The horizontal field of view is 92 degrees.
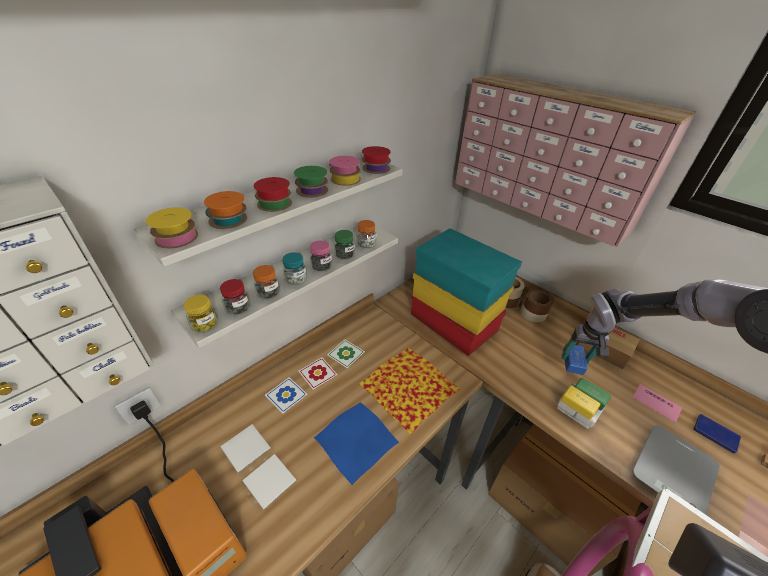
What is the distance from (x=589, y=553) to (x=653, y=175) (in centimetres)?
108.5

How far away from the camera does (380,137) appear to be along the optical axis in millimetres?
1138

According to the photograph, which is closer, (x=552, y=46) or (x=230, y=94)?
(x=230, y=94)

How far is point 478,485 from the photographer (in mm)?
1740

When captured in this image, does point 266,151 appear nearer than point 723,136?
Yes

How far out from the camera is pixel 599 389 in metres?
1.146

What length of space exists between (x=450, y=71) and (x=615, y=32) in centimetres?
46.7

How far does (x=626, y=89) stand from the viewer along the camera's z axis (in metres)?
1.079

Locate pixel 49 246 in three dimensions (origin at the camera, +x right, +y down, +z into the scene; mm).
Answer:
(-497, -62, 550)

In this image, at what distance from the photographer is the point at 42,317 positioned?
1.927 feet

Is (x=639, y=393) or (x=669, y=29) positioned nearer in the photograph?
(x=669, y=29)

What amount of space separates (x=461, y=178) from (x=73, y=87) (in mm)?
1158

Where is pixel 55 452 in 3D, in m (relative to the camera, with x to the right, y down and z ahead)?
(-0.777, 0.389, 0.877)

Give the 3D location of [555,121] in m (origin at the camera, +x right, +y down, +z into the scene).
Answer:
(0.511, -0.496, 1.105)

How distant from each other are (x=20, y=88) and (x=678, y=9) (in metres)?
1.405

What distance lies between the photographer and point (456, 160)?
149.4 cm

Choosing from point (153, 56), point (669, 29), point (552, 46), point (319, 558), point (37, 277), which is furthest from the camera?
point (319, 558)

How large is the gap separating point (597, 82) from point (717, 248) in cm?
60.7

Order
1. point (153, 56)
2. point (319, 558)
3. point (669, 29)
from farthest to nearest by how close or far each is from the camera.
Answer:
1. point (319, 558)
2. point (669, 29)
3. point (153, 56)

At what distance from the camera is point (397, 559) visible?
1.507m

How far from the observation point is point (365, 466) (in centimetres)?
101.7

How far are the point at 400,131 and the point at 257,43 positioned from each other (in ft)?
1.724

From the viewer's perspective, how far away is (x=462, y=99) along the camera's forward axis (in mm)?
1335
